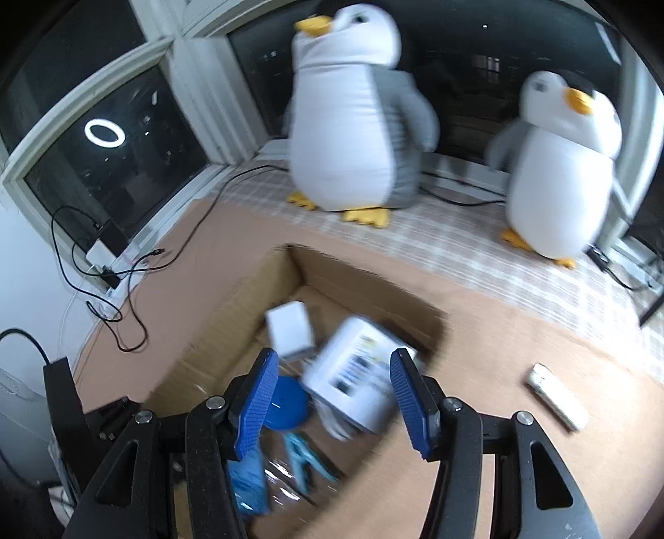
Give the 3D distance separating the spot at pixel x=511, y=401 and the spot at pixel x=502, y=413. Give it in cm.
1.3

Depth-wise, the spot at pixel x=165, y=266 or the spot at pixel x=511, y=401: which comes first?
spot at pixel x=511, y=401

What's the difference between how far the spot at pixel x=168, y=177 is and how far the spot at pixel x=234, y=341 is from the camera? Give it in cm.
21.4

